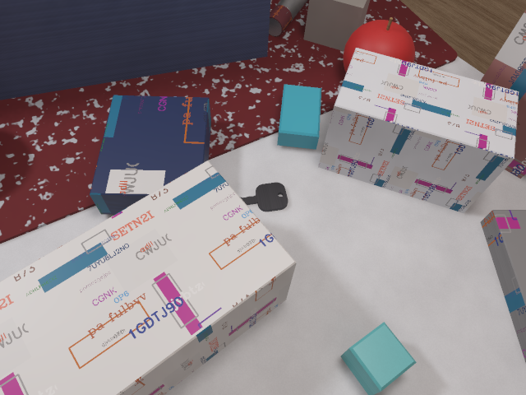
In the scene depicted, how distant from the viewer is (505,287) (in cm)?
28.9

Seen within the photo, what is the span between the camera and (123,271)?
0.220 meters

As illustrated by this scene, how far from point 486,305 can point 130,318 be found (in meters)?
0.232

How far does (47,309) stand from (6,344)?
0.072ft

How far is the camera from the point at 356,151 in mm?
308

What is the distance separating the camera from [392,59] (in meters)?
0.304

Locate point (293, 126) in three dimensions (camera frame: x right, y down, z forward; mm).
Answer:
(24, -56, 334)

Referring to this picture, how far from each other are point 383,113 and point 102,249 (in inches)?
7.51

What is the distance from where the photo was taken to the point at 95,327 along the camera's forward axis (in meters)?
0.205

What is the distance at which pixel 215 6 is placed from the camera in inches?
13.48

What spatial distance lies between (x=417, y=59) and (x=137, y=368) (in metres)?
0.362

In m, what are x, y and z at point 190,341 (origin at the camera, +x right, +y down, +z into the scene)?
(-0.035, 0.069, 0.204)

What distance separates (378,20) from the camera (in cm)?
35.3

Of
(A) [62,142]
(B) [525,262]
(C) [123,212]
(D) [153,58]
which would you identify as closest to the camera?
(C) [123,212]

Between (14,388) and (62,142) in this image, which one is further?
(62,142)

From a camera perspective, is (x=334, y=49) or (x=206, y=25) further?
(x=334, y=49)

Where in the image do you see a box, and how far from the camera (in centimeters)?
(420, 130), 27.1 centimeters

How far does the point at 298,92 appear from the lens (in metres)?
0.353
